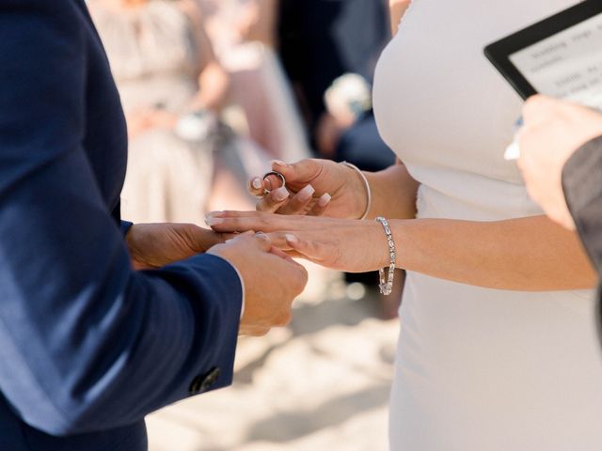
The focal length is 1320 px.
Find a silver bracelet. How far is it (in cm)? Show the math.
Position in the image: (391, 267)
Opposite edges: (388, 221), (388, 295)
Size in pixels = 295 − 221 = 74 px
Actual size ≈ 6.8 cm
Distance = focal length × actual size / size in pixels = 1320 × 6.8 / 74 = 121.3 cm
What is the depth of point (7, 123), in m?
0.844
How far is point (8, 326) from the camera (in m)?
0.861
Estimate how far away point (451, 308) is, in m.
1.213
